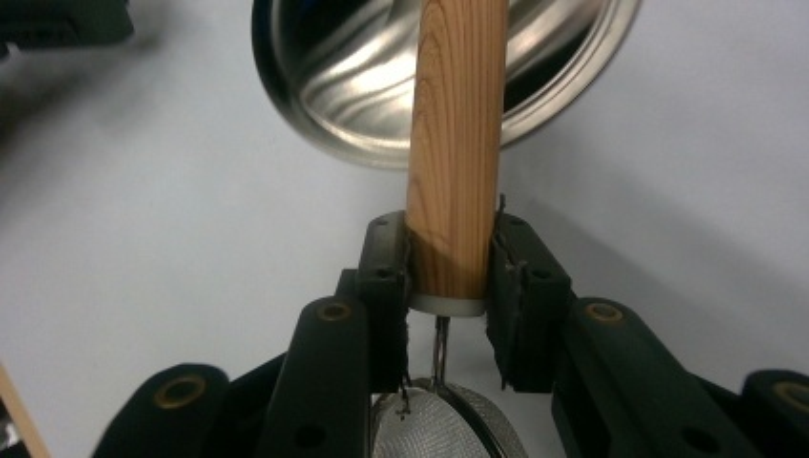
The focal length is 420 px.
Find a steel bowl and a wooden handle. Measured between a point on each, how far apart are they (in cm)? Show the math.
Steel bowl: pixel (332, 46), depth ≈ 15.8 cm
Wooden handle: pixel (464, 23), depth ≈ 9.1 cm
Offset in the image plane ≈ 4.7 cm
Depth offset = 15.8 − 9.1 = 6.7 cm
Distance = √(offset in the image plane² + depth offset²) = √(4.7² + 6.7²) = 8.2 cm
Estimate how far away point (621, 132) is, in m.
0.128
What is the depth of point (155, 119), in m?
0.186
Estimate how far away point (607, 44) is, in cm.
13.0
